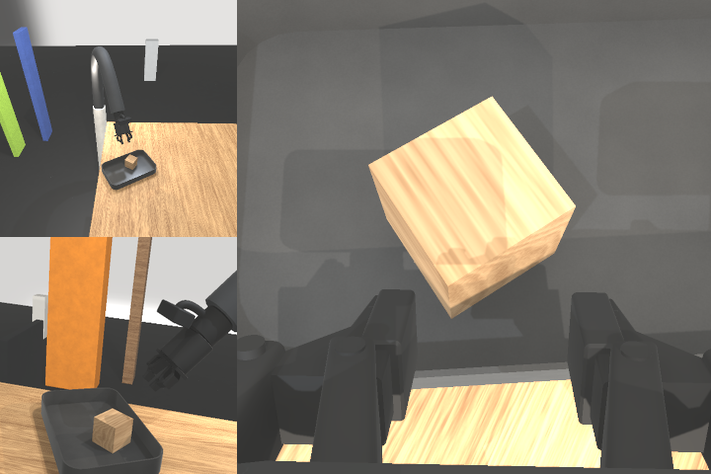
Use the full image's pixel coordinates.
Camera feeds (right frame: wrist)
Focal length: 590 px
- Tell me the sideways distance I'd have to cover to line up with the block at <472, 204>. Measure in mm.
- left by 7 mm
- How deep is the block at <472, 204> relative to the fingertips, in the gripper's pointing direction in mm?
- 77 mm
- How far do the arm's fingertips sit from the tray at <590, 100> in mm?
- 167 mm
